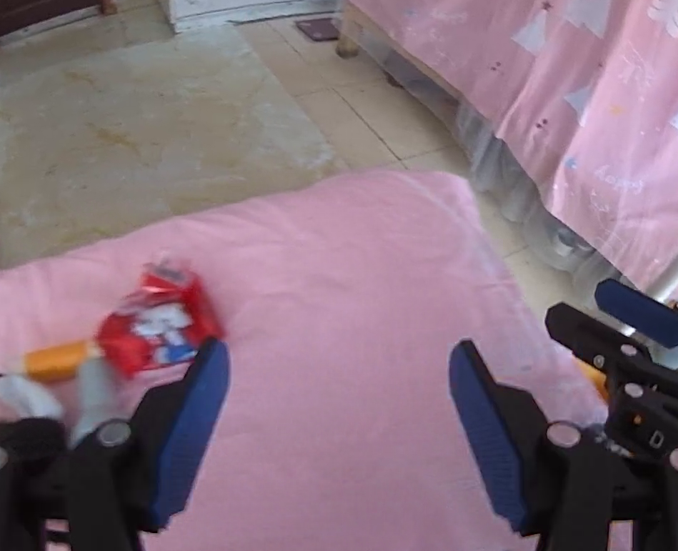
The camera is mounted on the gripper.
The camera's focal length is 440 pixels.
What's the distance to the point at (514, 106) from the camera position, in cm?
approx. 117.6 cm
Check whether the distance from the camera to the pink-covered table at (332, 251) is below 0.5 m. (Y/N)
Y
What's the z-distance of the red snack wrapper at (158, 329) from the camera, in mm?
approx. 204 mm
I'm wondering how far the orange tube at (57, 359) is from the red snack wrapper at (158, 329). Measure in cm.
approx. 6.4 cm
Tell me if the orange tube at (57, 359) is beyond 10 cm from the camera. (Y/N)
Y
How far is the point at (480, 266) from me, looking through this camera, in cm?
approx. 27.8 cm
